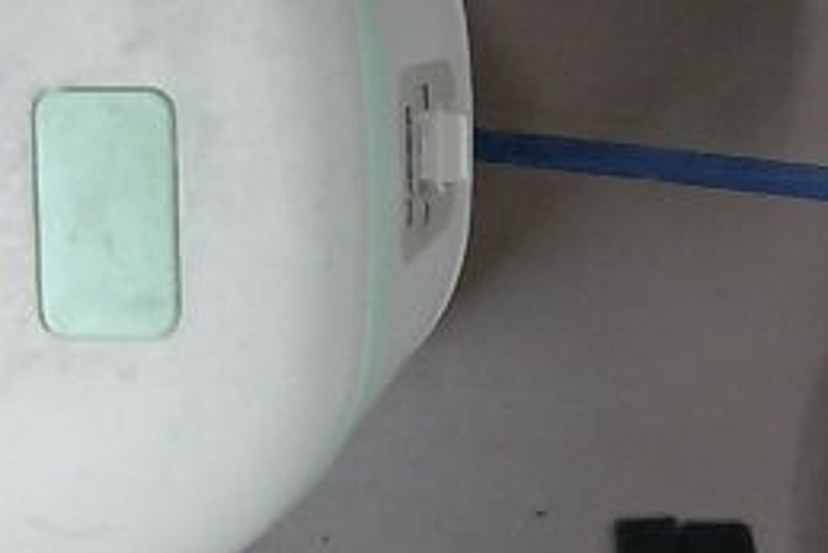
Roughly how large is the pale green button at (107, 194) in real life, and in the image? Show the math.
Physical size ≈ 4.4 cm
Opposite edges: (107, 91), (107, 337)
Size in pixels = 337 - 91 = 246 px
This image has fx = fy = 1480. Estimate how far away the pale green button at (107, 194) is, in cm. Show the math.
Depth = focal length × physical size / size in pixels = 1480 × 4.4 / 246 = 26.5 cm
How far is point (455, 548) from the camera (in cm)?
45.5
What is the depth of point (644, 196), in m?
0.44
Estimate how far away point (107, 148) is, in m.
0.26
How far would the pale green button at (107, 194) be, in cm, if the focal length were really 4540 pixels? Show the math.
Depth = focal length × physical size / size in pixels = 4540 × 4.4 / 246 = 81.2 cm
